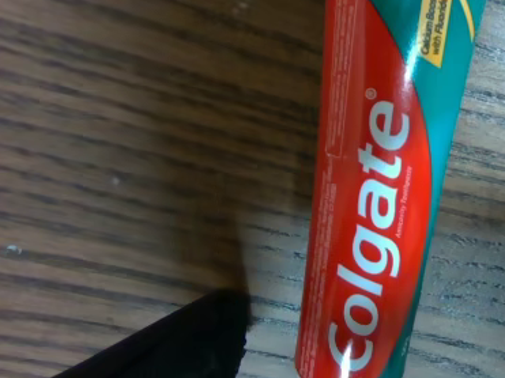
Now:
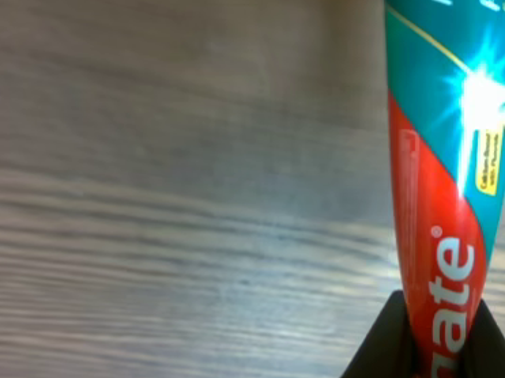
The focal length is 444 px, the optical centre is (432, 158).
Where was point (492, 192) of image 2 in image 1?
moved
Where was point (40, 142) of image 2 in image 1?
out of view
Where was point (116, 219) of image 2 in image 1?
[74, 290]
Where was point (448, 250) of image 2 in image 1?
moved
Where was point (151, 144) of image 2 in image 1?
[134, 173]
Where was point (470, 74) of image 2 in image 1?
moved
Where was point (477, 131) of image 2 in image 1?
moved
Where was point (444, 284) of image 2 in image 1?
moved
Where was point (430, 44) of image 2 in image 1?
moved
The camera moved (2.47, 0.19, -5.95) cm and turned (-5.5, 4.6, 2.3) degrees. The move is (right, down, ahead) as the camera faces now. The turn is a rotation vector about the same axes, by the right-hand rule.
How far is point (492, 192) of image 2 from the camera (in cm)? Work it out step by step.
Same point in image 1: it moved, so can't triangulate
Estimated depth ≈ 6.9 cm
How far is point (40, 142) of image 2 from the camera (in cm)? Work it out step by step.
Same point in image 1: out of view, so can't triangulate
Estimated depth ≈ 13.6 cm
